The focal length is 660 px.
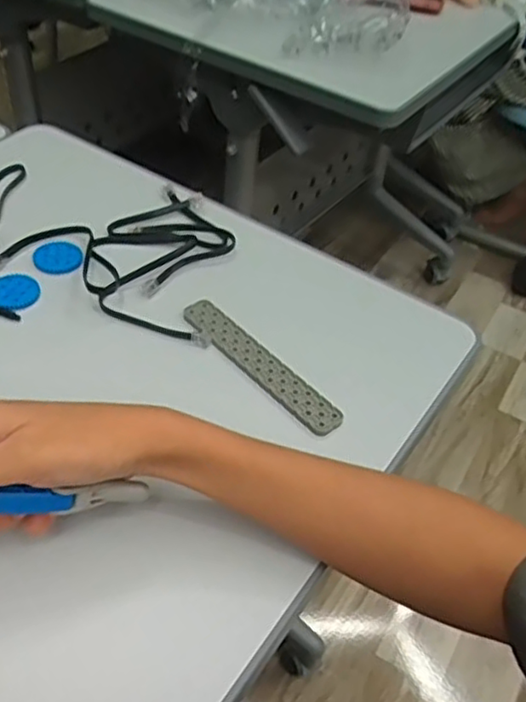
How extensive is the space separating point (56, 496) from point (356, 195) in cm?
136.7

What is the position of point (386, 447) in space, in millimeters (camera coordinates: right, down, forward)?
(112, 89, 600)

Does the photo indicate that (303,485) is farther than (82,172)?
No

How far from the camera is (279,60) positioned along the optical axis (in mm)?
876

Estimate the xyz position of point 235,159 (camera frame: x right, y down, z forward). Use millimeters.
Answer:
(-43, -284, 1025)

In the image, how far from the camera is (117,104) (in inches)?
59.38

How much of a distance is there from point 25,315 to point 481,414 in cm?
100.3

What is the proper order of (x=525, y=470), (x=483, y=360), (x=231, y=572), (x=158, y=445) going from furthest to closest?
(x=483, y=360)
(x=525, y=470)
(x=231, y=572)
(x=158, y=445)

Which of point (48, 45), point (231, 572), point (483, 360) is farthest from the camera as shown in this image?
point (48, 45)

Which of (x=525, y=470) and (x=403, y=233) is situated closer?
(x=525, y=470)

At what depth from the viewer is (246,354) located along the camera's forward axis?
1.579 ft

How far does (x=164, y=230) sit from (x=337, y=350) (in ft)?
0.60

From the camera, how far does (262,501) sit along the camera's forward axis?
0.35 meters

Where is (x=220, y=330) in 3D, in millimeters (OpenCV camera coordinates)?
(-32, -15, 497)

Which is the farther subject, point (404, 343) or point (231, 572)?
point (404, 343)

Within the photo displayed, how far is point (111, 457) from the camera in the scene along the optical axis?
1.049 ft

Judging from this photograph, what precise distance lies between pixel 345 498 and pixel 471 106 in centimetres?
144.2

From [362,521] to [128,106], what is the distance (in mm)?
1370

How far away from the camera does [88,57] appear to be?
149.6 cm

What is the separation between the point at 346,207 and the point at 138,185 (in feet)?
3.46

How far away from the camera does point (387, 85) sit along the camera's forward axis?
0.95 meters

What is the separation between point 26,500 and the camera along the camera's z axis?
0.32 meters

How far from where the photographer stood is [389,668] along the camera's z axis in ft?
3.02
